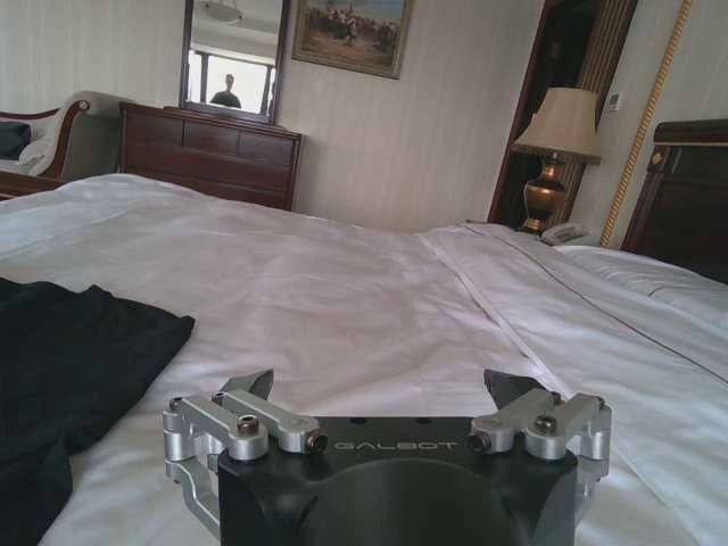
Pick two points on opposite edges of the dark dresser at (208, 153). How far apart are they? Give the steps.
Physical size ~ 114.6 cm
Edges: (122, 138), (296, 170)
Apparent size = sqrt((296 - 122)**2 + (170 - 138)**2) = 177 px
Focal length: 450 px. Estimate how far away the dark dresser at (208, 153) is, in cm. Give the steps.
Distance from the camera = focal length * physical size / apparent size = 450 * 114.6 / 177 = 291.4 cm
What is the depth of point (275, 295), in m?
0.761
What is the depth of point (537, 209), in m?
2.334
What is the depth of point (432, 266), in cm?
113.9
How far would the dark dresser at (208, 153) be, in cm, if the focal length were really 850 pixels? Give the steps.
Distance from the camera = focal length * physical size / apparent size = 850 * 114.6 / 177 = 550.3 cm
